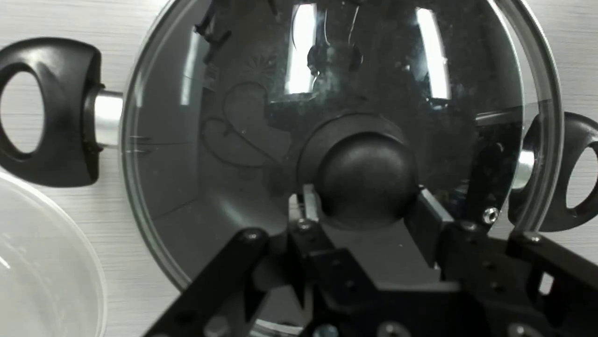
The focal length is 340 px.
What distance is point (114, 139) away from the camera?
0.20 metres

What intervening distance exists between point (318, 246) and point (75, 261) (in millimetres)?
292

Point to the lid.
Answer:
(233, 187)

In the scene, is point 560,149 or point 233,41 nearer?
point 233,41

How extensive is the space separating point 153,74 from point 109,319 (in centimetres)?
27.0

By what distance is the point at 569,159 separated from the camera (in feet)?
0.71

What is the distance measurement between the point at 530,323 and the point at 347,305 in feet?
0.13

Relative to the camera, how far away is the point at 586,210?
0.23 m

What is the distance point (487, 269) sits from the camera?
9.7 centimetres

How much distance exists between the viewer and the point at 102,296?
324 millimetres

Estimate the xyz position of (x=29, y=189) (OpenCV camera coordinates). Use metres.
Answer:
(-0.229, 0.017, 0.291)

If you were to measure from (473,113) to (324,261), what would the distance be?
0.15m

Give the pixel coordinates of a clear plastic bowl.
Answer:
(46, 267)

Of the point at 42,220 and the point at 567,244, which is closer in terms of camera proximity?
the point at 42,220

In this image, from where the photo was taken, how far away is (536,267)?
0.368 feet

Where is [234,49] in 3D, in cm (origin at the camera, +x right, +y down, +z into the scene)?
(-3.5, -6.5, 18.6)

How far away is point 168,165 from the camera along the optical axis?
7.88 inches

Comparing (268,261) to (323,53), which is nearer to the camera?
(268,261)

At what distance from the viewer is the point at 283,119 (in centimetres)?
19.2
